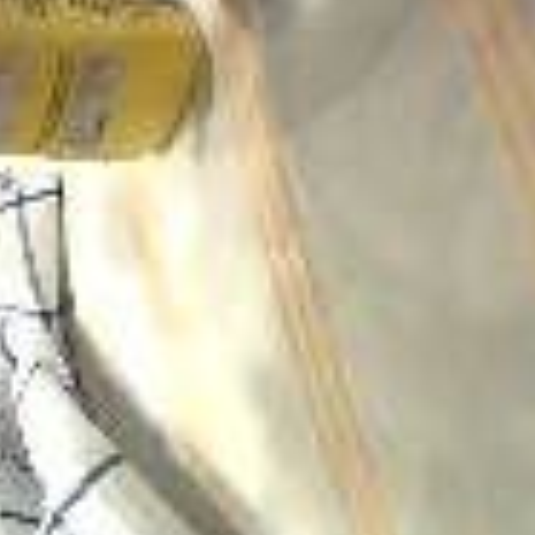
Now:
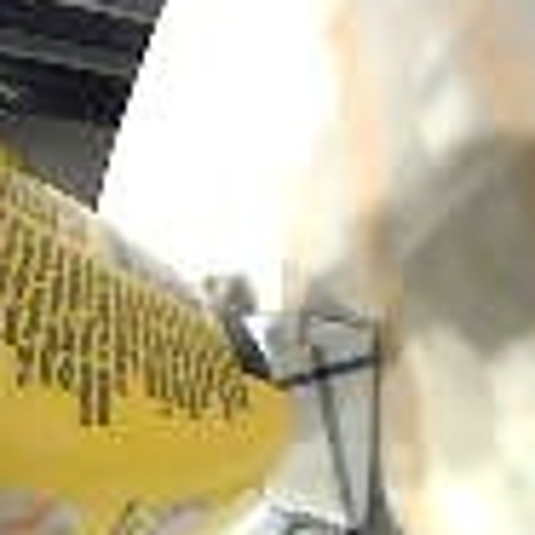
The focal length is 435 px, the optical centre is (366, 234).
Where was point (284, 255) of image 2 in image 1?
hidden
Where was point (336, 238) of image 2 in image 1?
hidden
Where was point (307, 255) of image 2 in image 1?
hidden
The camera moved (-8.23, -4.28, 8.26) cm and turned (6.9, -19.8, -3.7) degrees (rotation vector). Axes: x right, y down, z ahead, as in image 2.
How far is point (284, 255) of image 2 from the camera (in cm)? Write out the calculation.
In image 1: hidden, so can't triangulate
Depth ≈ 21.0 cm
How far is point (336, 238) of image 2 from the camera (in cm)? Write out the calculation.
In image 1: hidden, so can't triangulate
Depth ≈ 17.7 cm
